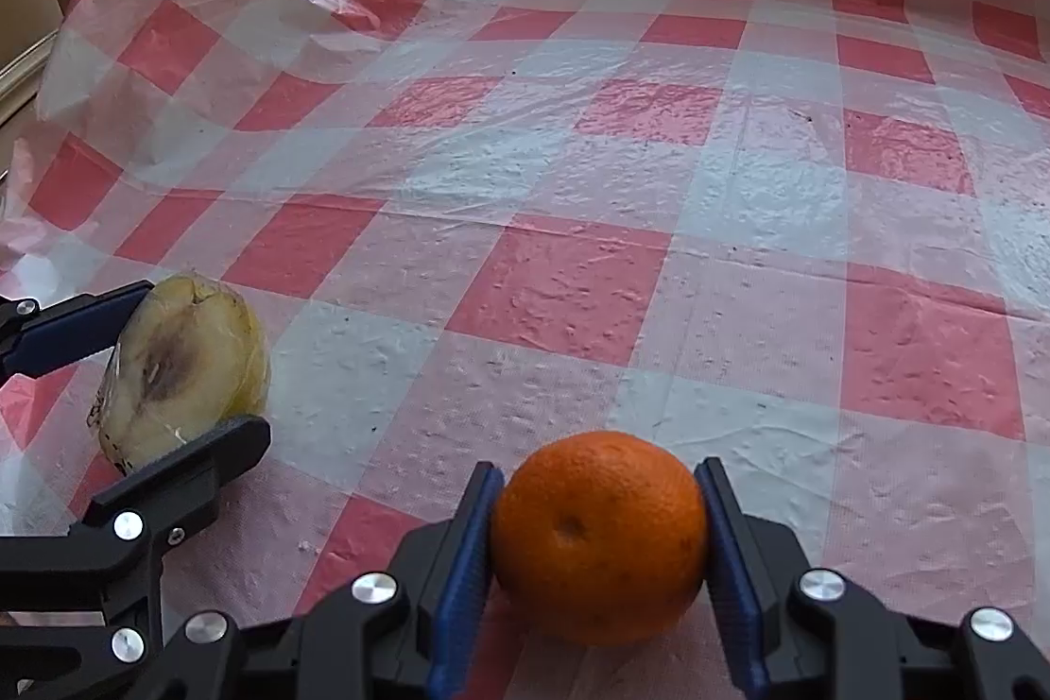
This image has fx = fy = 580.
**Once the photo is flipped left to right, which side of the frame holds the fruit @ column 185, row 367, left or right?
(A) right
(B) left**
(A)

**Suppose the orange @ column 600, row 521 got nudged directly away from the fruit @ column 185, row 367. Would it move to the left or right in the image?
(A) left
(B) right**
(B)

